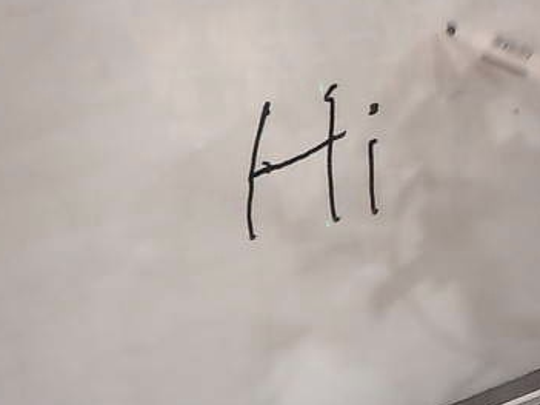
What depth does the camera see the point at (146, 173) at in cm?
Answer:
About 35.4 centimeters
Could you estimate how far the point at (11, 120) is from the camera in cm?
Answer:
About 31.9 centimeters
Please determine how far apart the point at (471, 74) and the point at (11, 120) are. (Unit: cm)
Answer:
About 25.6 centimeters
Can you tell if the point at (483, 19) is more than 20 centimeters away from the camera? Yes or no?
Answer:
Yes
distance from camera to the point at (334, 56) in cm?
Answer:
About 37.1 centimeters
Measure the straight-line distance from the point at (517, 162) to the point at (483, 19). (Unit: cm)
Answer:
About 10.1 centimeters
